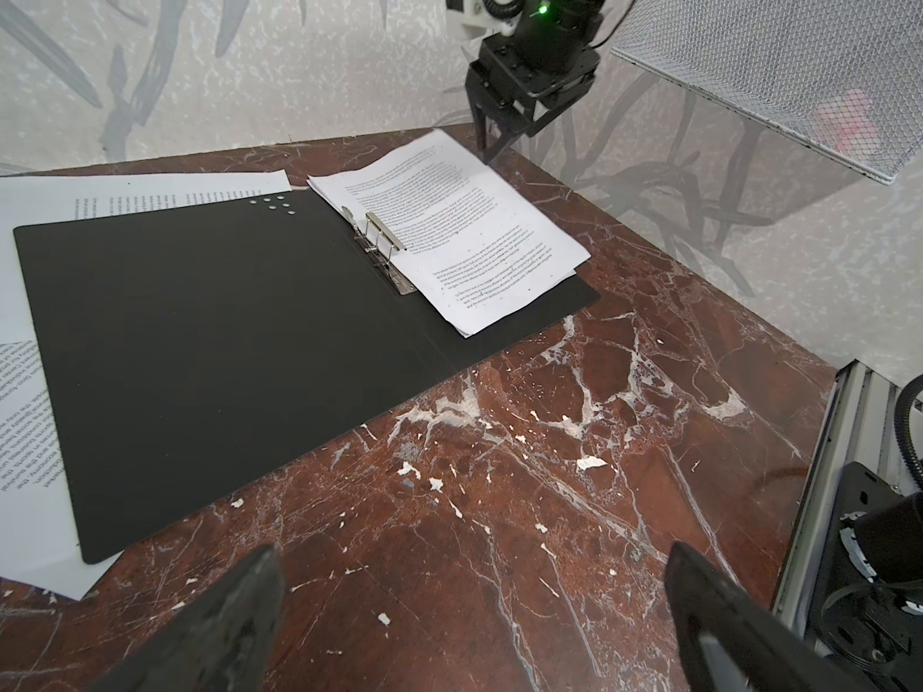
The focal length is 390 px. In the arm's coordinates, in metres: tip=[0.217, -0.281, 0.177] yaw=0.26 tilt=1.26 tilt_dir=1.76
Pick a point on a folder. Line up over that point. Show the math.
Folder: pixel (233, 335)
Where the gripper would land: (397, 677)
Error right in the image ≈ -0.161 m
Error up in the image ≈ 0.202 m
Image right, in the arm's axes = (cos(yaw), sin(yaw)) = (cos(0.26), sin(0.26)) = (0.966, 0.257)
Image up, in the arm's axes = (-sin(yaw), cos(yaw)) = (-0.257, 0.966)
Move = error right × image right + error up × image up = -0.161 × (0.966, 0.257) + 0.202 × (-0.257, 0.966) = (-0.207, 0.154) m
Goal = tip + move = (0.217, -0.281) + (-0.207, 0.154) = (0.010, -0.127) m
Distance to move = √((-0.207)² + 0.154²) = 0.258 m
Lined up before the move (within 0.02 m)? 0.258 ≥ 0.02, so no
